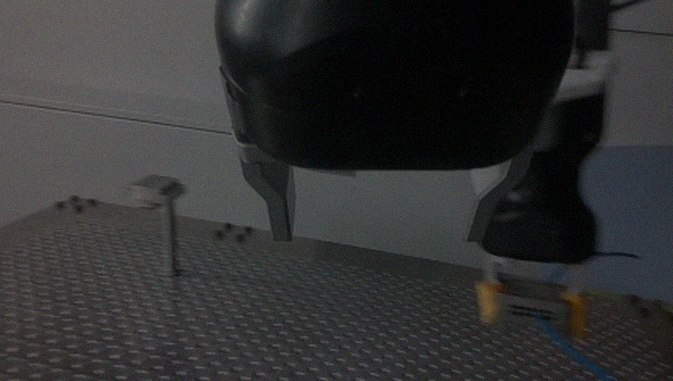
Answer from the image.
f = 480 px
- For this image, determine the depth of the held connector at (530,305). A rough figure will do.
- 0.31 m.
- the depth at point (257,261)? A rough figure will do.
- 0.59 m.
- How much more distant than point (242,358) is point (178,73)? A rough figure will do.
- 0.82 m.
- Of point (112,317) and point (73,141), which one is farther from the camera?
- Point (73,141).
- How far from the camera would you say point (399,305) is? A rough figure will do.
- 0.52 m.
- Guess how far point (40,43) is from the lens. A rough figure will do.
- 1.30 m.
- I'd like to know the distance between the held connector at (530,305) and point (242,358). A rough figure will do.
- 0.24 m.
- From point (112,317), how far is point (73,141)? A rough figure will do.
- 0.94 m.
